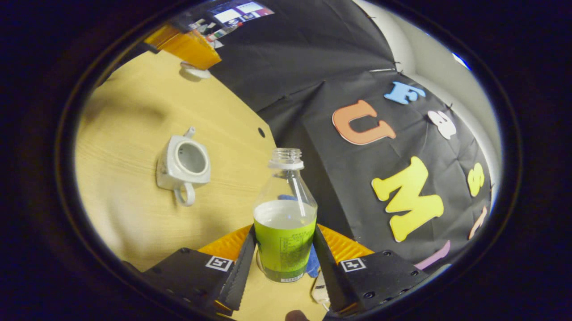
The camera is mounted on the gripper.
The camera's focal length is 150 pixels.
For this image, is the camera closer to the spot at x=353, y=80 or not, when compared with the spot at x=233, y=226? Answer yes or no.
no
For this image, is the camera closer to the spot at x=301, y=108 or not, when compared with the spot at x=362, y=164? Answer yes or no.
no
For this image, is the camera closer to the spot at x=198, y=192 or not, when compared with the spot at x=387, y=220? Answer yes or no.
yes
Say the depth of the spot at x=347, y=162. Measure in cm.
61.1 centimeters
How far are the spot at x=233, y=226 and the spot at x=198, y=192 from each other in cm?
10.1 centimeters
How far apart, point to point, are the spot at x=301, y=108 and the spot at x=387, y=220 in cm?
84.6 centimeters
Please determine how far apart the spot at x=362, y=164 and the spot at x=347, y=162 are. Measure in cm.
7.3 centimeters
